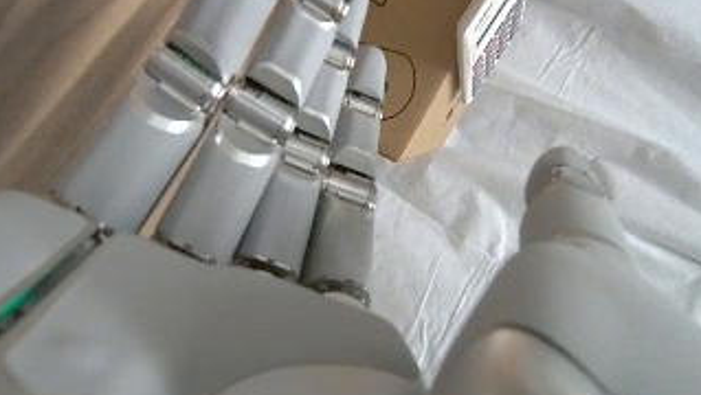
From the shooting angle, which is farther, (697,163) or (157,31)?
(697,163)

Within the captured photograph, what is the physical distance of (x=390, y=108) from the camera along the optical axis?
24.8 centimetres

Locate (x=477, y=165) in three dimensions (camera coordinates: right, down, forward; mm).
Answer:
(175, -43, 679)

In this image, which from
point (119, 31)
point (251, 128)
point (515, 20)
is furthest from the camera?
point (515, 20)

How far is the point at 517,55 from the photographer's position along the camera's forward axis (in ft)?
2.389

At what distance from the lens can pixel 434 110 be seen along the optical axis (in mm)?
258

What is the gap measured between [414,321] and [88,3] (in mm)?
544

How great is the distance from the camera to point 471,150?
689 millimetres

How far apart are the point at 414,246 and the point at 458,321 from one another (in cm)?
10.0

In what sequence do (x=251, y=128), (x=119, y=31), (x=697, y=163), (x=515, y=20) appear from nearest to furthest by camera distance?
(x=251, y=128) → (x=119, y=31) → (x=515, y=20) → (x=697, y=163)

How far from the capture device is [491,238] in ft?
2.163

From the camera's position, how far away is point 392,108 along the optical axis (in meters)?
0.248

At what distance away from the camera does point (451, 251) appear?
65.7 cm

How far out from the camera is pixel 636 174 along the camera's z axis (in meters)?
0.645

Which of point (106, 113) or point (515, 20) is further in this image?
point (515, 20)

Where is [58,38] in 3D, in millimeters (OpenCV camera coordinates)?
(-92, -47, 146)

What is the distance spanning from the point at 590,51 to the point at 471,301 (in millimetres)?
388

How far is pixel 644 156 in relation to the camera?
0.648m

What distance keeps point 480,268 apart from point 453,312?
0.065 metres

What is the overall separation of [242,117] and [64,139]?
0.370ft

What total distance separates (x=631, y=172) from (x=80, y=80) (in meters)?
0.666

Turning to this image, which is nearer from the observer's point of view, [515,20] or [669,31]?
[515,20]

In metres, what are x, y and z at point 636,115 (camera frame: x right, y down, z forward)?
(0.398, -0.109, 0.691)
